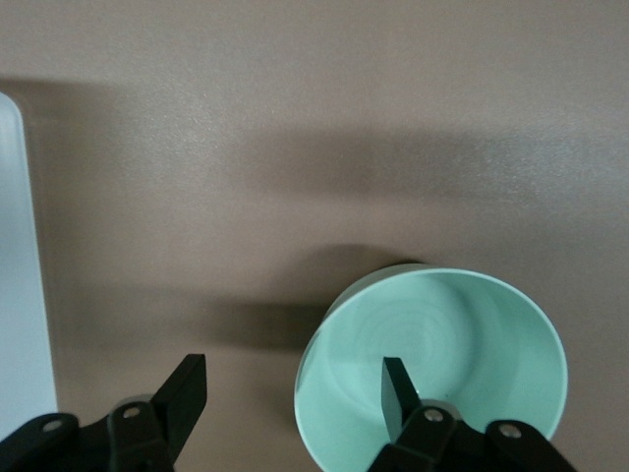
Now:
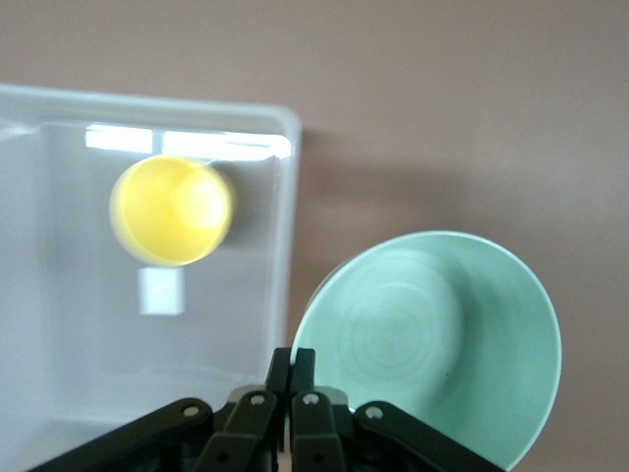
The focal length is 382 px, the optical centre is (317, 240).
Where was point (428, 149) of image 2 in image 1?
[289, 112]
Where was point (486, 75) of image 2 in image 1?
out of view
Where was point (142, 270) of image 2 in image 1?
out of view
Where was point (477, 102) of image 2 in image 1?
[377, 15]
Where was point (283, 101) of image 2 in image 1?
out of view
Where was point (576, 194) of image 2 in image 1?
[573, 185]
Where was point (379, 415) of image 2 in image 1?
on the gripper
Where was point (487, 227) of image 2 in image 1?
[414, 251]
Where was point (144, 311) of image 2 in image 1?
out of view
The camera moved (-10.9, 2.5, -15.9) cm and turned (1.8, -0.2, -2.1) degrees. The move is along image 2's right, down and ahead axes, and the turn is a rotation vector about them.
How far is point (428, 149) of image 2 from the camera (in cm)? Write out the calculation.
In image 1: (289, 112)
Lens distortion: small
Corrected for the turn = (289, 112) rotated by (-1.8, 0.2, 2.1) degrees = (295, 124)
Parallax in x = 295 - 428 = -133 px
Pixels from centre = 295 - 317 = -22 px
Depth = (focal length * move right - pixels from centre * move ahead) / parallax = (382 * (-10.9) - (-22) * (-15.9)) / (-133) = (-4163.8 - 349.8) / (-133) = -4513.6 / (-133) = 33.9 cm
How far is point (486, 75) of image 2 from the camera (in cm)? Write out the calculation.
In image 1: out of view, so can't triangulate
Depth by eye ~ 32.9 cm
